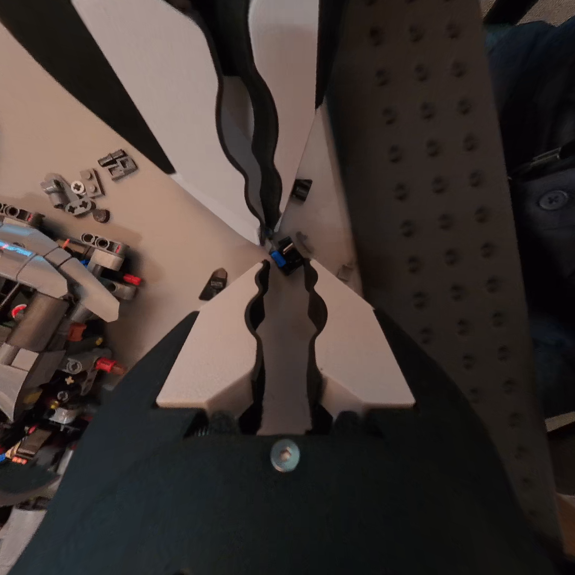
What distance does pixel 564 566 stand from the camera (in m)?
0.157

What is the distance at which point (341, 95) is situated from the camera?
144 millimetres

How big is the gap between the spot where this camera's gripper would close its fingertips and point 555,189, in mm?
193

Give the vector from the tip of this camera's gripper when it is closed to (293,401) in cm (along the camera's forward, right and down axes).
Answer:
(1.1, 0.4, 9.2)

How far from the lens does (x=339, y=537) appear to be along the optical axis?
3.9cm

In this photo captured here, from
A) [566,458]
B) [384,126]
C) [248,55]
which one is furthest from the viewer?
[566,458]

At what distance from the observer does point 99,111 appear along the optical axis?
63mm

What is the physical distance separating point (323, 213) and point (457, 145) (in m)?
0.086

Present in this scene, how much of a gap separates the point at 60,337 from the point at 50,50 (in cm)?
11.4

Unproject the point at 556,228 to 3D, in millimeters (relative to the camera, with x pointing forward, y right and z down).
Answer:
(174, 194, -42)

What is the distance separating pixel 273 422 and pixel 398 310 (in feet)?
0.361

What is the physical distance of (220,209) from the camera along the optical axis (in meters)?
0.105

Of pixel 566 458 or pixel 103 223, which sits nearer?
pixel 103 223

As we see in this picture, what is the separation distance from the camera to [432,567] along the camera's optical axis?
0.037m

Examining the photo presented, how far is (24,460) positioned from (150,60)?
0.170 meters

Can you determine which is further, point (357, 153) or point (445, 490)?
point (357, 153)

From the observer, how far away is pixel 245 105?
0.503 feet

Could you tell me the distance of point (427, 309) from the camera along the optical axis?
0.145 m

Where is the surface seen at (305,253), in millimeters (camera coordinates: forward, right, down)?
(159, 12, -22)

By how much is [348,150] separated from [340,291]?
0.097m

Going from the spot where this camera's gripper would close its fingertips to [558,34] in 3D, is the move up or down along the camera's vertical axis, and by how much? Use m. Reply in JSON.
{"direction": "up", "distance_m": 0.221}

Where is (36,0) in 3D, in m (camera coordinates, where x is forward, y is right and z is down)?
(0.047, -0.049, -0.056)

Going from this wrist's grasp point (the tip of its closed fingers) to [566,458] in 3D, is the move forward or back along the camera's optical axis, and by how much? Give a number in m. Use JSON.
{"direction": "forward", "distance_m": 0.122}

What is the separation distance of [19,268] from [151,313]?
62 mm

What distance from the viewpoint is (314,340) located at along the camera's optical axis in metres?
0.081

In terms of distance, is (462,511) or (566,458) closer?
(462,511)

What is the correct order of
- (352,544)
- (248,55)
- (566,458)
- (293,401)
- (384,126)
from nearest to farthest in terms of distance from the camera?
(352,544)
(248,55)
(384,126)
(293,401)
(566,458)
